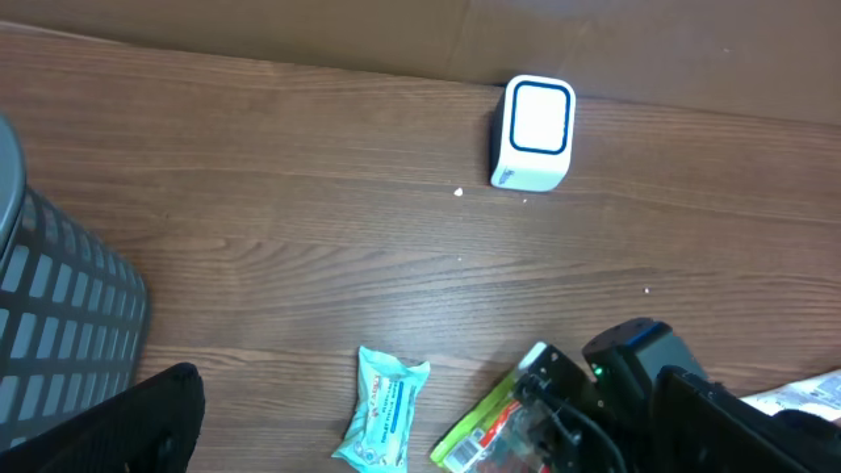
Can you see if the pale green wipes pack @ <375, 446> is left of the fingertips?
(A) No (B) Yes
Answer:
B
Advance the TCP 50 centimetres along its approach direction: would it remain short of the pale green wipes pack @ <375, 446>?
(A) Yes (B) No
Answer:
B
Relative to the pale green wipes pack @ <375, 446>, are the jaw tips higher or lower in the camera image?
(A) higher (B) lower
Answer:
A
